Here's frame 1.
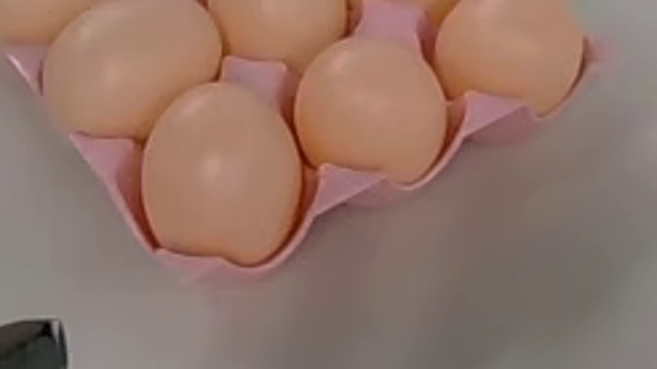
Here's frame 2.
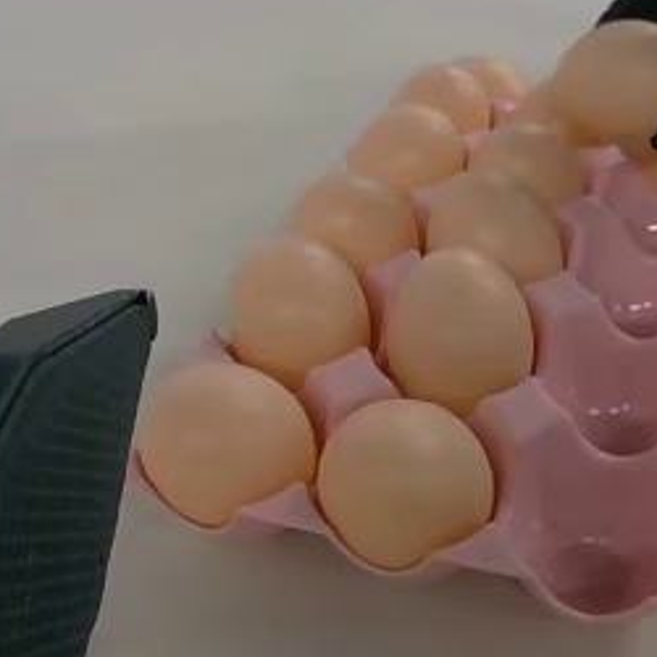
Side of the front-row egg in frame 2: left.
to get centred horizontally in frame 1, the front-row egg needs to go right.
